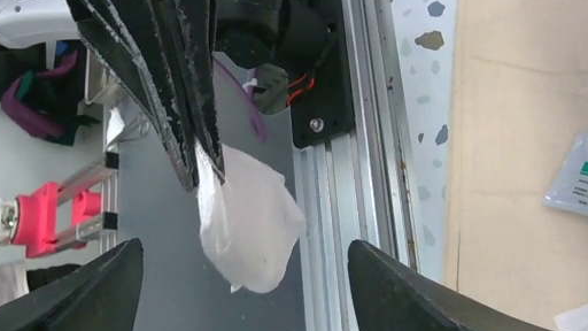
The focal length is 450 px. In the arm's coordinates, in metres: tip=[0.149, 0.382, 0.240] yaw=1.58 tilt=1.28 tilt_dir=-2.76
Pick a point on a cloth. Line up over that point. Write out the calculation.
Cloth: pixel (530, 260)
Going straight down, the gripper lands at: (244, 249)
Offset right in the image ≈ 0.010 m
Offset up in the image ≈ 0.007 m (as if seen from straight overhead; perspective puts the point's pixel below the landing spot)
Image right, in the arm's axes = (cos(yaw), sin(yaw)) = (cos(1.58), sin(1.58)) = (-0.009, 1.000)
Image up, in the arm's axes = (-sin(yaw), cos(yaw)) = (-1.000, -0.009)
Move = offset right × image right + offset up × image up = 0.010 × (-0.009, 1.000) + 0.007 × (-1.000, -0.009) = (-0.007, 0.010) m
Goal = tip + move = (0.149, 0.382) + (-0.007, 0.010) = (0.142, 0.392) m
Distance to move = √((-0.007)² + 0.010²) = 0.012 m
Lined up to begin with (within 0.02 m)? 0.012 < 0.02, so yes
